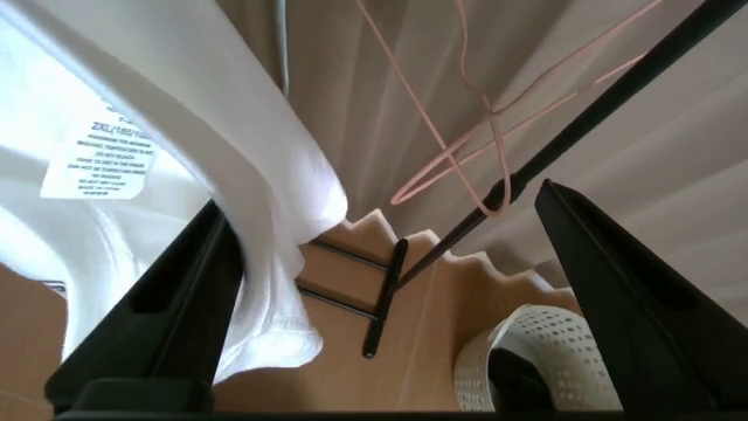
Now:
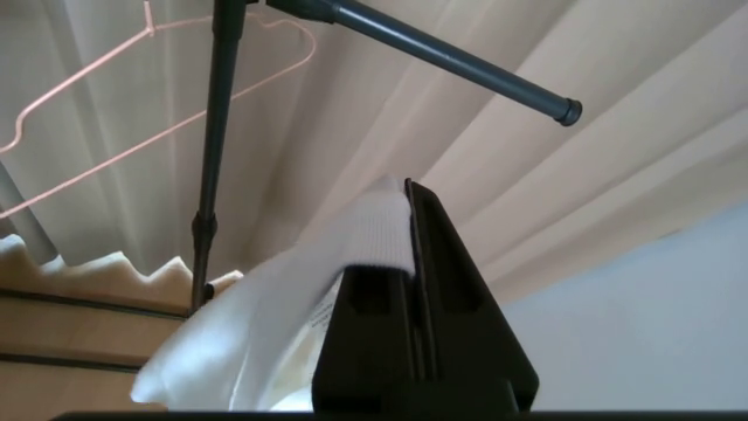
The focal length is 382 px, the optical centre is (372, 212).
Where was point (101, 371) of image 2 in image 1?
[312, 305]
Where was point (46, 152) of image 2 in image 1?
[314, 108]
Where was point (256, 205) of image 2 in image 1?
[479, 174]
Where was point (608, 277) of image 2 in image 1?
out of view
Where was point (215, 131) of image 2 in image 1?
[610, 100]
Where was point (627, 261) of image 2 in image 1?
out of view
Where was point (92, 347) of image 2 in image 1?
[307, 284]
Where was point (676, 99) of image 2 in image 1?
out of view
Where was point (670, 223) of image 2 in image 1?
out of view
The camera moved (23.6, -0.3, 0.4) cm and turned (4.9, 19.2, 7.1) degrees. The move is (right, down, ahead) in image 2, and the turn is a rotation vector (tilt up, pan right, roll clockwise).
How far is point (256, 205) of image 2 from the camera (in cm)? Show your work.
Same point in image 1: (479, 174)
Lens distortion: small
Corrected for the turn = (479, 174) rotated by (-4.9, -19.2, -7.1) degrees = (345, 203)
Disparity in x = 345 - 256 = 89 px
Pixels from centre = 345 - 372 = -27 px
Depth = (focal length · move right - pixels from centre · move ahead) / disparity = (382 · 23.6 - (-27) · 0.4) / 89 = (9015.2 - (-10.8)) / 89 = 9026 / 89 = 101.4 cm
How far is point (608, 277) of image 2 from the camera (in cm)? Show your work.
Same point in image 1: out of view, so can't triangulate
Estimated depth ≈ 102.4 cm
